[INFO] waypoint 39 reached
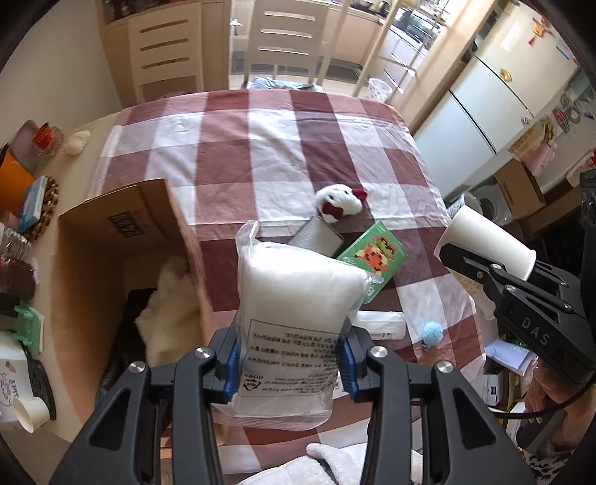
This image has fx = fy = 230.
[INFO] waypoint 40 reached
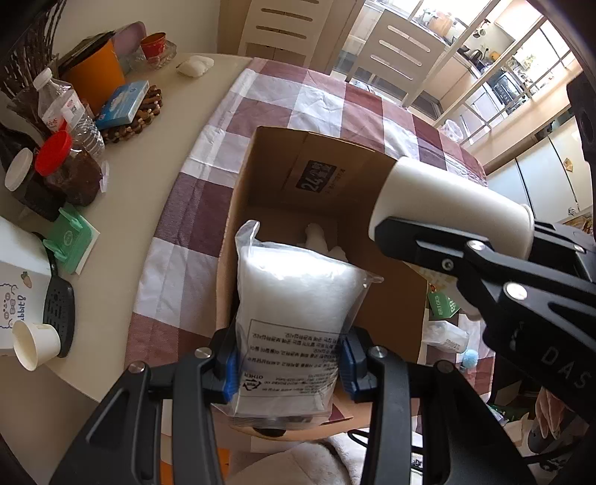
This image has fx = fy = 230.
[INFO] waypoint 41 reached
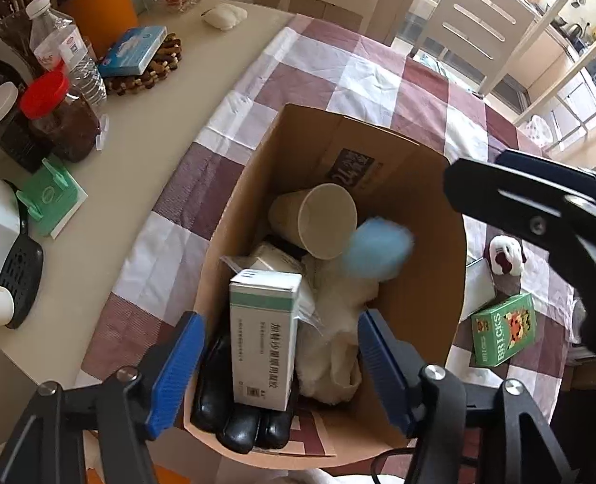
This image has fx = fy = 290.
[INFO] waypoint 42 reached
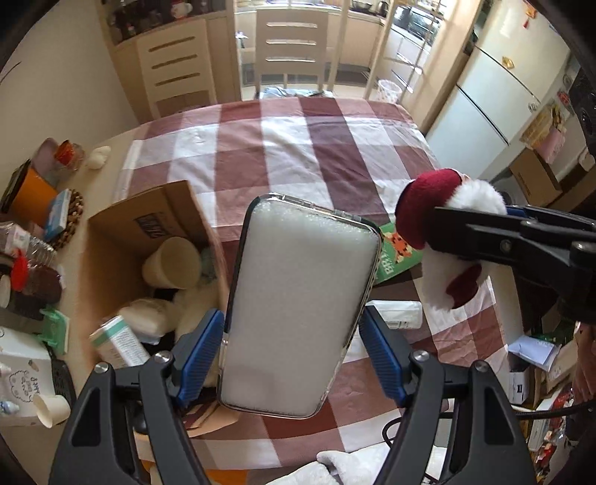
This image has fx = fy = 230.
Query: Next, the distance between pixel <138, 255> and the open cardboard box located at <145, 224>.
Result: From pixel <138, 255> to the open cardboard box located at <145, 224> it is 8.6 cm.
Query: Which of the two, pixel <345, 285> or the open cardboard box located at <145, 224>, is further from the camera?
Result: Seen from the camera, of pixel <345, 285> and the open cardboard box located at <145, 224> the further one is the open cardboard box located at <145, 224>.
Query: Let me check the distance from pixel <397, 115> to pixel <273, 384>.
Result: Pixel <273, 384> lies at a distance from pixel <397, 115> of about 70.1 cm.
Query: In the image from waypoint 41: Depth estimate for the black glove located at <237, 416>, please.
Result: The distance from the camera to the black glove located at <237, 416> comes out to 16.4 cm.
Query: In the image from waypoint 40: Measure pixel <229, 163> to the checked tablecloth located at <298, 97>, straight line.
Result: distance from pixel <229, 163> to the checked tablecloth located at <298, 97> is roughly 22.8 cm
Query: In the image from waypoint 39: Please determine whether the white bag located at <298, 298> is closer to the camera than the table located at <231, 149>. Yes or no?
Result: yes
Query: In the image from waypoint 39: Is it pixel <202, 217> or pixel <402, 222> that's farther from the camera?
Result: Seen from the camera, of pixel <202, 217> and pixel <402, 222> the further one is pixel <402, 222>.
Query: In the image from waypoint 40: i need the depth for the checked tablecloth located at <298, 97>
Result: The depth of the checked tablecloth located at <298, 97> is 40.6 cm.
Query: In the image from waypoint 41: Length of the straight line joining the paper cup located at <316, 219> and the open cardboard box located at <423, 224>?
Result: Straight-line distance, the paper cup located at <316, 219> to the open cardboard box located at <423, 224>: 9.8 cm.
